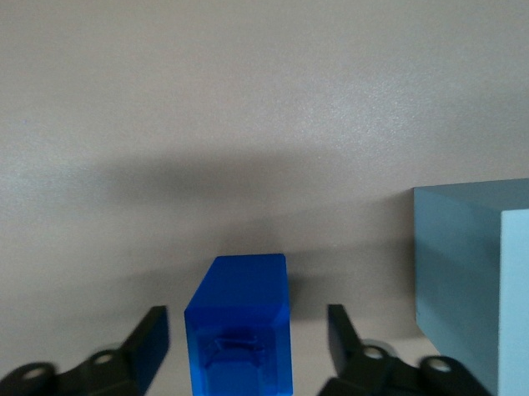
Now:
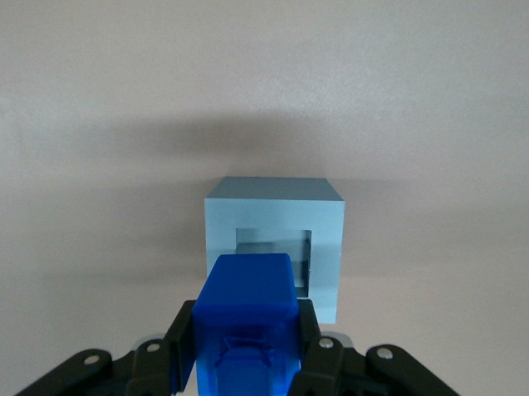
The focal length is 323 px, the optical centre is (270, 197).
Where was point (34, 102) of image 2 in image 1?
[138, 115]
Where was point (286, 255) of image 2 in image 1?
moved
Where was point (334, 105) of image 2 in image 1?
out of view
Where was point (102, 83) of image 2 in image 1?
[233, 78]
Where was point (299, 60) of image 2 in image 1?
[516, 16]
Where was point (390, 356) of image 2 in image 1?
on the gripper
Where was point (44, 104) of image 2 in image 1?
[152, 116]
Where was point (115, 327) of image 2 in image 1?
out of view
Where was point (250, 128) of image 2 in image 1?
[447, 121]
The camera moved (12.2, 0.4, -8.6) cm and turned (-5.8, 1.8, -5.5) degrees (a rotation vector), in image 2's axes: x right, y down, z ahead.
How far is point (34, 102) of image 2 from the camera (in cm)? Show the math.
Match in image 1: (138, 115)
Lens distortion: small
With the camera's turn undone = (138, 115) rotated by (5.8, -1.8, 5.5) degrees = (132, 64)
Disparity in x = 132 - 34 = 98 px
Pixels from centre = 132 - 270 = -138 px
Depth = (focal length * move right - pixels from centre * move ahead) / disparity = (323 * 12.2 - (-138) * (-8.6)) / 98 = (3940.6 - 1186.8) / 98 = 2753.8 / 98 = 28.1 cm
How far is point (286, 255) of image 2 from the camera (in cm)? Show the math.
Match in image 1: it moved, so can't triangulate
Depth: about 19.7 cm
